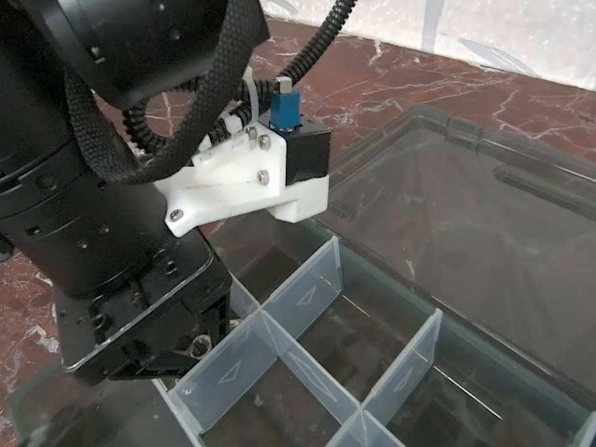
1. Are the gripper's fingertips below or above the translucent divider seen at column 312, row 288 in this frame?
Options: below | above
below
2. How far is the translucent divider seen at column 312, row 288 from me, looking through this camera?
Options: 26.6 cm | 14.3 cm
26.6 cm
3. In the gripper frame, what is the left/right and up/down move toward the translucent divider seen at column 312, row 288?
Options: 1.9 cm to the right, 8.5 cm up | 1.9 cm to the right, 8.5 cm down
1.9 cm to the right, 8.5 cm down
